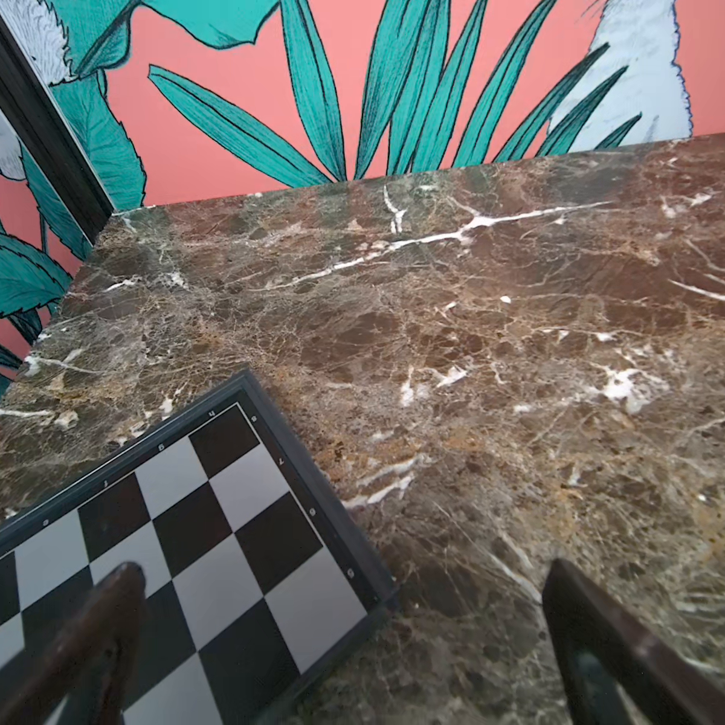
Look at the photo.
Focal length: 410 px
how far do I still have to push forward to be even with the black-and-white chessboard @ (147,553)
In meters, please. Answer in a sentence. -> Counting only the direction the gripper points, the black-and-white chessboard @ (147,553) is ahead of the jaw tips by 0.055 m.
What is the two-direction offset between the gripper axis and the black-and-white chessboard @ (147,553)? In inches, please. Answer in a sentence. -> To line the gripper up with the black-and-white chessboard @ (147,553) in its own frame, it should move 3.1 in to the left and 2.3 in down.
